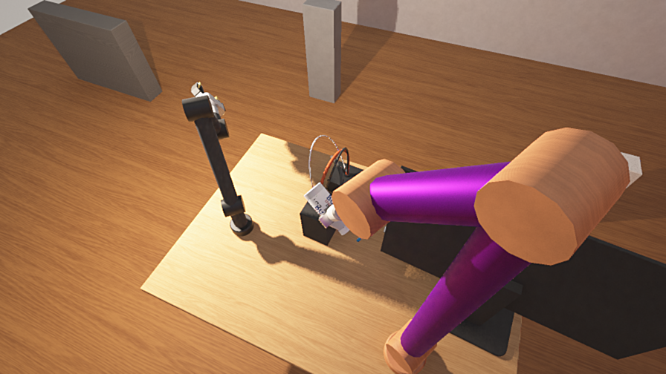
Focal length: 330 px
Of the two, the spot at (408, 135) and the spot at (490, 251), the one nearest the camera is the spot at (490, 251).
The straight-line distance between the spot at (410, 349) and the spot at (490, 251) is 49.4 cm.
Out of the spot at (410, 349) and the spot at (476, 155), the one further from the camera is the spot at (476, 155).
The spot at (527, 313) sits 84.0 cm from the camera.
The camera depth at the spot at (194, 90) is 108.5 cm.
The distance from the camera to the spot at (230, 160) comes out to 240.8 cm.
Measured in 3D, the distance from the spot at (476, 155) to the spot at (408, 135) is 50.4 cm.
